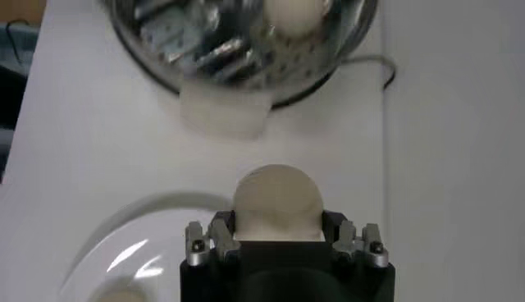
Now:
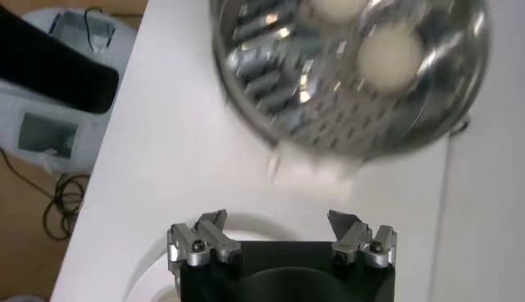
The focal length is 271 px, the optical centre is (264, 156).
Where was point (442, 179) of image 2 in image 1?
[383, 133]
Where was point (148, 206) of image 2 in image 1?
[77, 200]
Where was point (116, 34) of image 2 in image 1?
hidden
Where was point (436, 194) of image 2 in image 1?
[380, 148]
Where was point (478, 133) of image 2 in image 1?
[409, 83]
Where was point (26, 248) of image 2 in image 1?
out of view
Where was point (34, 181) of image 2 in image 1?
out of view
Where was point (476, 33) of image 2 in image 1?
out of view
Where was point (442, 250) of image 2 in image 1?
[393, 201]
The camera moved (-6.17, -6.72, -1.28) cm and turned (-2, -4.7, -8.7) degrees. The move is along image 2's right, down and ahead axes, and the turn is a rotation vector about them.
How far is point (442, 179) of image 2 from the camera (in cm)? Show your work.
Match in image 1: (383, 133)
Lens distortion: small
Corrected for the turn = (383, 133) rotated by (2, 4.7, 8.7) degrees = (414, 143)
Shift in y = 143 - 179 = -36 px
Pixels from centre = 143 - 156 = -13 px
Depth = (focal length × move down - pixels from centre × move ahead) / shift = (271 × (-6.72) - (-13) × (-1.28)) / (-36) = (-1821.12 - 16.64) / (-36) = -1837.76 / (-36) = 51.0 cm
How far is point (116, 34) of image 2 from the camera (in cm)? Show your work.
Match in image 1: hidden, so can't triangulate
Depth by eye ≈ 100.1 cm
